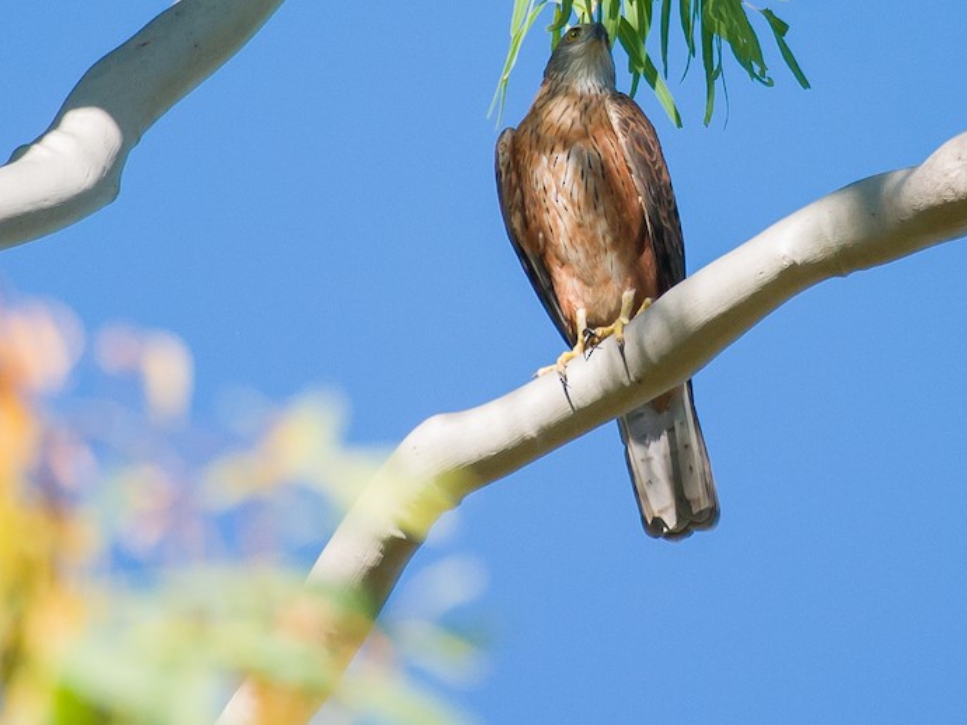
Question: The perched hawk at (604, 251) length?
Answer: 1.5 ft

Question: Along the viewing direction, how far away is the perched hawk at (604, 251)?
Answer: 7.7 ft

